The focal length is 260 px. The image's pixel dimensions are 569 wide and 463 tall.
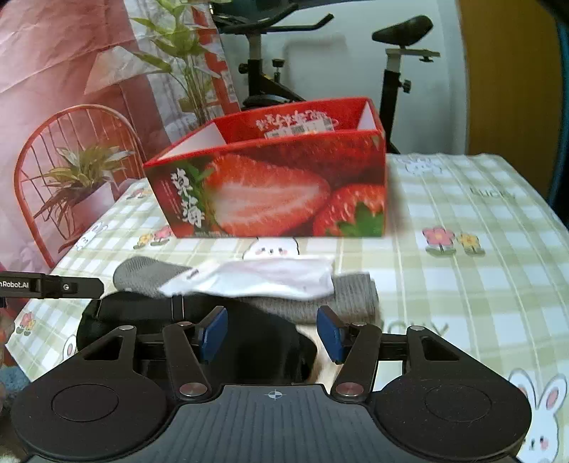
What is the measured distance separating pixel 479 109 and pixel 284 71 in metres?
1.055

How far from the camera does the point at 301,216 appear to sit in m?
0.311

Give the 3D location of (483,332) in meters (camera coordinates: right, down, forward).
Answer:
(0.186, 0.074, 0.169)

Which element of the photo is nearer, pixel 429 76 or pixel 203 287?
pixel 203 287

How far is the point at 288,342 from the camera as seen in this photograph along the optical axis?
0.567 ft

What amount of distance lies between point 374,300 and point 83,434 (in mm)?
197

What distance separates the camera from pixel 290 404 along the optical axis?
0.051 metres

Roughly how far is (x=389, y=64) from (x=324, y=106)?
0.624m

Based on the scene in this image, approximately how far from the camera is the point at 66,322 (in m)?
0.309

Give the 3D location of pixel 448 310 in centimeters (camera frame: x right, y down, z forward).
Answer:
(16.2, 5.7, 20.0)

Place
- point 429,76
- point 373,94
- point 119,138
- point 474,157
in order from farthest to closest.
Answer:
point 373,94
point 429,76
point 119,138
point 474,157

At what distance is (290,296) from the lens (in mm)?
212

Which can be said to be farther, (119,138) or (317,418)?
(119,138)

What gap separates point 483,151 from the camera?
50.0 cm

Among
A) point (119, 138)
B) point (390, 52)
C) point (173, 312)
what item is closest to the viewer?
point (173, 312)

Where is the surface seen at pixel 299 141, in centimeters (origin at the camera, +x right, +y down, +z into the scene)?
(2.8, -10.7, 25.0)

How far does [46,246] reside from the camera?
1.666 ft

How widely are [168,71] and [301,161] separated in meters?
0.777

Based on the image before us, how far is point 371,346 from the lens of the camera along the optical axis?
77mm

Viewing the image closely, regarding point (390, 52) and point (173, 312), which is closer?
point (173, 312)

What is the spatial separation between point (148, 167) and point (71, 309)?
0.260 meters

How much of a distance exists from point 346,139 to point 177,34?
2.936 ft

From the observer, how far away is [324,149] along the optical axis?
0.814ft
